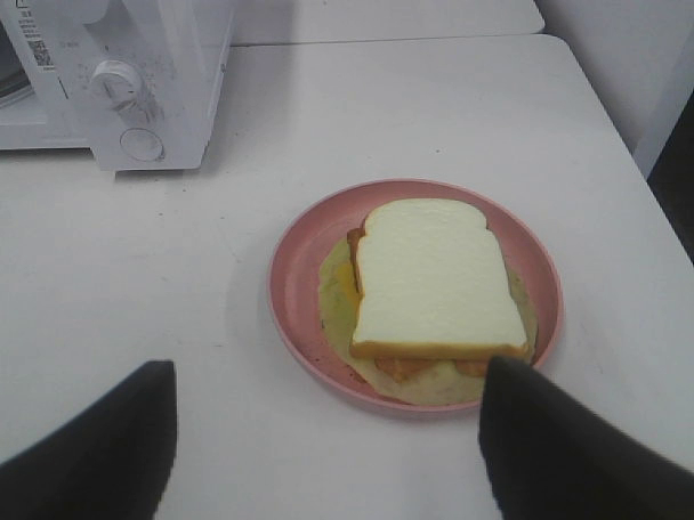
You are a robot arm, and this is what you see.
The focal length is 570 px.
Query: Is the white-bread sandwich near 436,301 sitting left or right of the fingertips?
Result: right
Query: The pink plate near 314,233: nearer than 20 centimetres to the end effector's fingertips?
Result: no
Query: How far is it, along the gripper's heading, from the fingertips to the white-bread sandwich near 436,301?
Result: 23.7 centimetres
